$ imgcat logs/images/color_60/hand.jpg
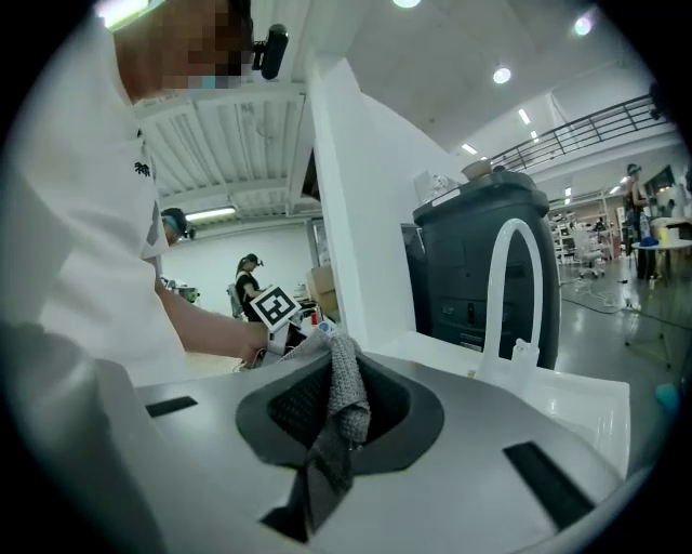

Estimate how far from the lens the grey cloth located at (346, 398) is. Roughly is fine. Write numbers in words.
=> Sixty-eight millimetres
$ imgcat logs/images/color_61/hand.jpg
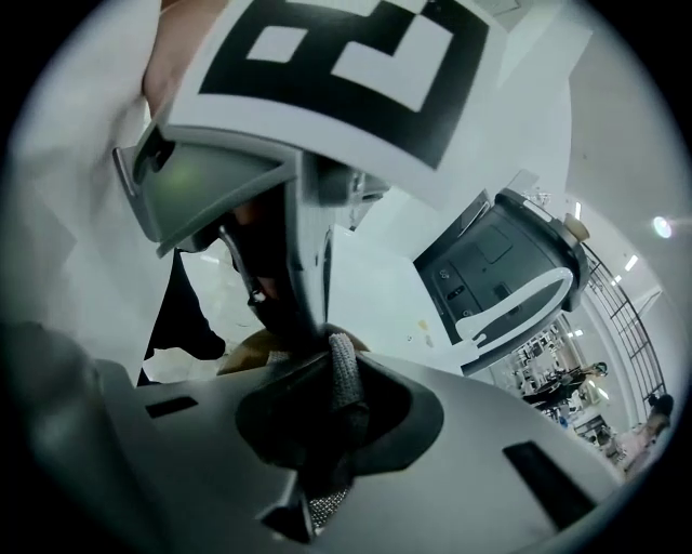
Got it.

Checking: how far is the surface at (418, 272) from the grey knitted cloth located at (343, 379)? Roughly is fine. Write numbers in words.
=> Eight hundred seventy-nine millimetres
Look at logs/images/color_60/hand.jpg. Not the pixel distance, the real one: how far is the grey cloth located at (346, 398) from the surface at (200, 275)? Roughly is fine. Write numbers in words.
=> Four thousand forty millimetres
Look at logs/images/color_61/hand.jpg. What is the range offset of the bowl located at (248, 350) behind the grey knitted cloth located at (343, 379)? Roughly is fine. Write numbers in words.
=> Forty-eight millimetres
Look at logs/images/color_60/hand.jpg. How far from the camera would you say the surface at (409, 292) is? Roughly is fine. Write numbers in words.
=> Six hundred fifty-five millimetres
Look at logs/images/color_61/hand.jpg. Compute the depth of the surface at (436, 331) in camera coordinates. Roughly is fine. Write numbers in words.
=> Four hundred fifty-six millimetres
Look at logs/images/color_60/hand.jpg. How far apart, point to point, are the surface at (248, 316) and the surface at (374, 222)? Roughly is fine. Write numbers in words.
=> Two thousand two hundred sixty-one millimetres
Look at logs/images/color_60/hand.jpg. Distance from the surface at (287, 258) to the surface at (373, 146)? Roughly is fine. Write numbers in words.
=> Three thousand one hundred one millimetres
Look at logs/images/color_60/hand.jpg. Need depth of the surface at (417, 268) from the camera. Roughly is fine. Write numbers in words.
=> One thousand fifty-seven millimetres
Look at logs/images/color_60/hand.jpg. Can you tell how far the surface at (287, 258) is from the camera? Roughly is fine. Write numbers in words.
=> Three thousand three hundred ninety-five millimetres
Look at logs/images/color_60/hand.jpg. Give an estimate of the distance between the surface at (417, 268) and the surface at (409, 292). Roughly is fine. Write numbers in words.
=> Four hundred seventy-four millimetres
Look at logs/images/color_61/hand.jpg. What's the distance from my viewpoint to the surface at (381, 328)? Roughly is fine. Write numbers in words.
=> Four hundred eighty-three millimetres
